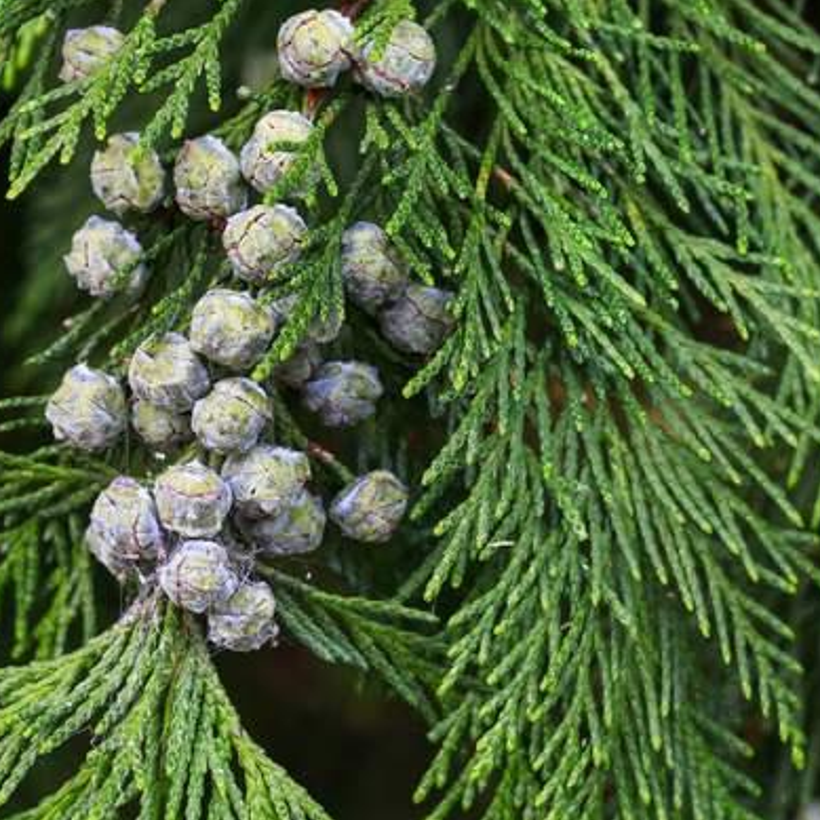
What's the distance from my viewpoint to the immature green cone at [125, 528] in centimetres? 25.0
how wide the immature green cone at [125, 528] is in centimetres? 0.8
